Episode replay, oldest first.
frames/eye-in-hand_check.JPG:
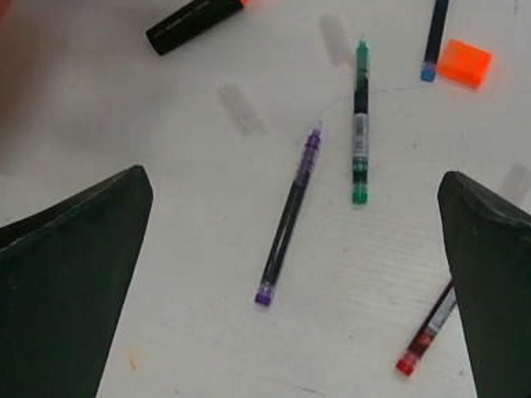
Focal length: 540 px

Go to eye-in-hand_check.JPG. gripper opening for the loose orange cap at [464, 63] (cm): 3.4
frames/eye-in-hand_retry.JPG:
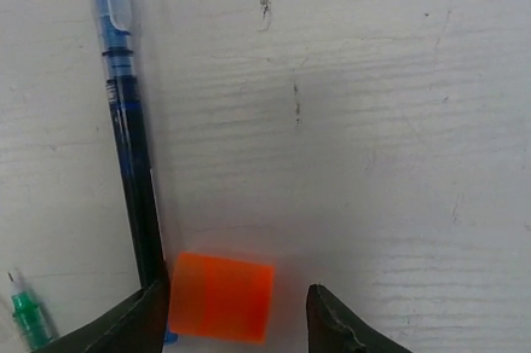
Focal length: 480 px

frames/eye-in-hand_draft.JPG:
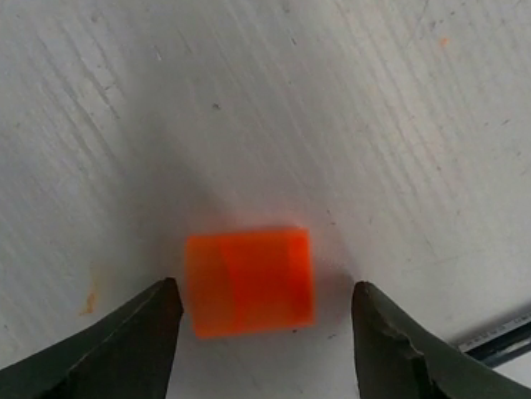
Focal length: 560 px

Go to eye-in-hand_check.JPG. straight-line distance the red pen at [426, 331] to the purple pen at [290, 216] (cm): 10.3
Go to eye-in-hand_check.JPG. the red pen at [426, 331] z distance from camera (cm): 30.0
